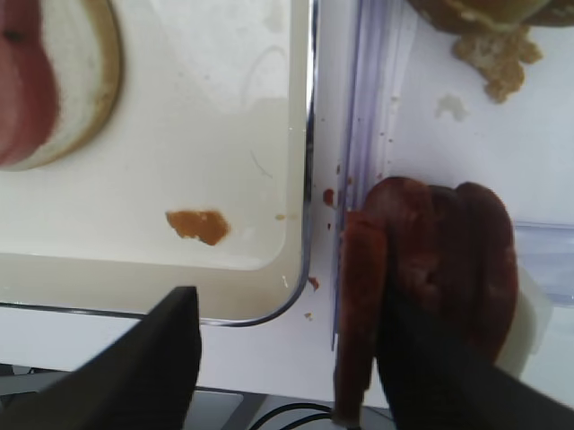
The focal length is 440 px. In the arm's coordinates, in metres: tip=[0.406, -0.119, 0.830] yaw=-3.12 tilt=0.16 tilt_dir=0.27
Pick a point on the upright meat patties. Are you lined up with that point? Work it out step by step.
Upright meat patties: pixel (430, 260)
Going straight down, the gripper lands at: (306, 243)
Gap right in the picture ≈ 0.037 m
Gap up in the picture ≈ 0.016 m (as if seen from straight overhead; perspective puts the point's pixel below the landing spot)
Picture right, in the arm's axes = (cos(yaw), sin(yaw)) = (cos(-3.12), sin(-3.12)) = (-1.000, -0.022)
Picture up, in the arm's axes = (-sin(yaw), cos(yaw)) = (0.022, -1.000)
Move = gap right · picture right + gap up · picture up = 0.037 · (-1.000, -0.022) + 0.016 · (0.022, -1.000) = (-0.037, -0.017) m
Goal = tip + move = (0.406, -0.119) + (-0.037, -0.017) = (0.369, -0.136) m
Length of the move = √((-0.037)² + (-0.017)²) = 0.041 m
Lined up (within 0.02 m)? 0.041 ≥ 0.02, so no
